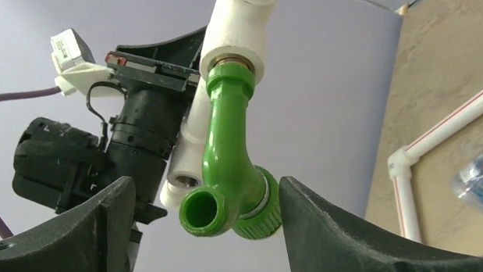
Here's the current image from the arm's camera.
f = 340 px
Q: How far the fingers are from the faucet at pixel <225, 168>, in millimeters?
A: 12 mm
